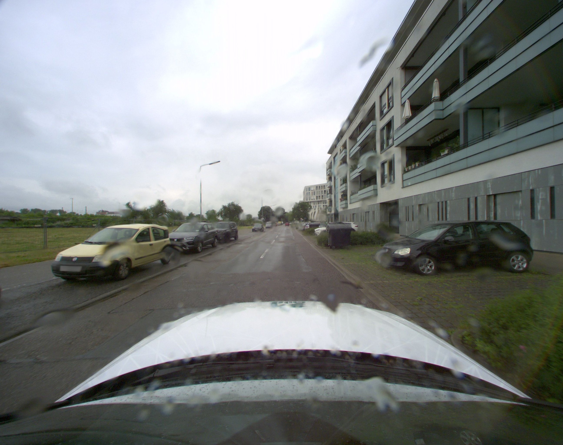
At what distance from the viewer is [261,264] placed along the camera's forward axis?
812 centimetres

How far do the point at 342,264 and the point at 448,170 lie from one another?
10516mm

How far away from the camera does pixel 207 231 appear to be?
473 inches

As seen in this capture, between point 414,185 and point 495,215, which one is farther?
point 414,185

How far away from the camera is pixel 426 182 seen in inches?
595

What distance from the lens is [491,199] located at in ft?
34.2

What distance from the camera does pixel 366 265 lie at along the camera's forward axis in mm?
7728

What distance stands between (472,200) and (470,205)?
0.29 metres

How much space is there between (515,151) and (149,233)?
15357 mm

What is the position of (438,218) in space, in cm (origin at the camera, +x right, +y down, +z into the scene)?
(1013, -18, 1395)

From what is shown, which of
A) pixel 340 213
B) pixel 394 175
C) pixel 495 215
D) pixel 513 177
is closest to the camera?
pixel 513 177

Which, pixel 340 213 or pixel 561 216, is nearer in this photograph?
pixel 561 216

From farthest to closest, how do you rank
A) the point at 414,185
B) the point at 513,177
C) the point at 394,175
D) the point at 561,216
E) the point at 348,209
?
the point at 348,209, the point at 394,175, the point at 414,185, the point at 513,177, the point at 561,216

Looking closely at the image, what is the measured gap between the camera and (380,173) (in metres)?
22.4

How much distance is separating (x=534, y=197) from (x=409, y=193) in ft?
28.5

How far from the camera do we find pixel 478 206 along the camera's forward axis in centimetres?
1098

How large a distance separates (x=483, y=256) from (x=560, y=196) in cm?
529

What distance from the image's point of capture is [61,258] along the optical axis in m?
5.55

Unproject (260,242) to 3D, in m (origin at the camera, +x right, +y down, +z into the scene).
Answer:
(-2.08, 1.76, 17.86)

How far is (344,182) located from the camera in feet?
116

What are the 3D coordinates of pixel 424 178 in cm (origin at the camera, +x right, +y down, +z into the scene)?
(1014, -308, 1539)

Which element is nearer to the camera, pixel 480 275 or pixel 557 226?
pixel 480 275

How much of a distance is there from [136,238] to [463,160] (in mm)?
16225
